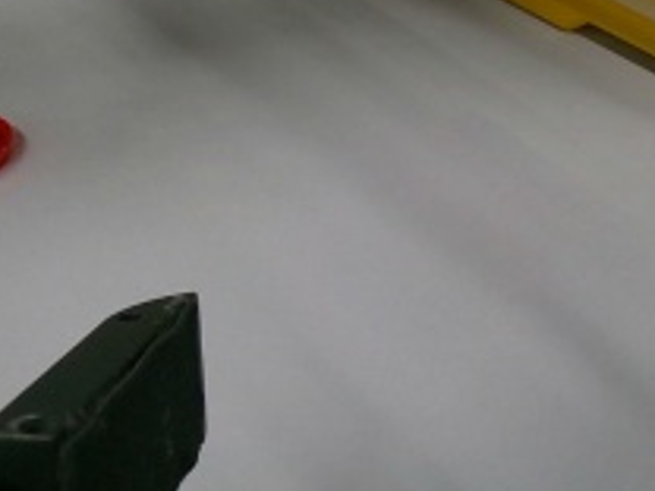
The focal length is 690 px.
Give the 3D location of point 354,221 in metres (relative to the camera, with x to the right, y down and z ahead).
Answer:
(0.009, -0.007, 0.210)

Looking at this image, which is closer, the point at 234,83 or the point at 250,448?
the point at 250,448

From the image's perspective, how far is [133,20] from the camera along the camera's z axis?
291mm

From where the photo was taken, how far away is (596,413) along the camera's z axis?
0.16m

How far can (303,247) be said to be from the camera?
0.20 m

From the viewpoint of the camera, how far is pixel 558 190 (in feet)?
0.69

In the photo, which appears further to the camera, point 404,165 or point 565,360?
point 404,165

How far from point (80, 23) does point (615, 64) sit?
21.2 centimetres

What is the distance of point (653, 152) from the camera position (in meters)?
0.22

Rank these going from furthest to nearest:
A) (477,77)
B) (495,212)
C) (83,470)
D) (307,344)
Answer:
(477,77)
(495,212)
(307,344)
(83,470)

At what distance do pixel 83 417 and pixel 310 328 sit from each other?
12.2 cm

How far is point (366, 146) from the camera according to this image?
0.23m

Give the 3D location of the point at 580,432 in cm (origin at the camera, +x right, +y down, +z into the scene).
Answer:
(6.2, 4.6, 15.9)

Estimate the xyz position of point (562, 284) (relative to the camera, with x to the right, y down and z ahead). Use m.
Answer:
(0.066, 0.011, 0.187)

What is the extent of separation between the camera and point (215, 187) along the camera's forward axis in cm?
22.5

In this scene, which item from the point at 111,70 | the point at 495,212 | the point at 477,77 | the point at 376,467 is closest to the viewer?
the point at 376,467

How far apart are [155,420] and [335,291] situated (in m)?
0.12

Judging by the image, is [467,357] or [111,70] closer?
[467,357]

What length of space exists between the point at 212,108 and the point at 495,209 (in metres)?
0.11

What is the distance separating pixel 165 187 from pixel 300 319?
7.0cm

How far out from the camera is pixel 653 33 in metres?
0.23

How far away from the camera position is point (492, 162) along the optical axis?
8.67 inches

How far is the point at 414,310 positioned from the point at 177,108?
0.12 metres
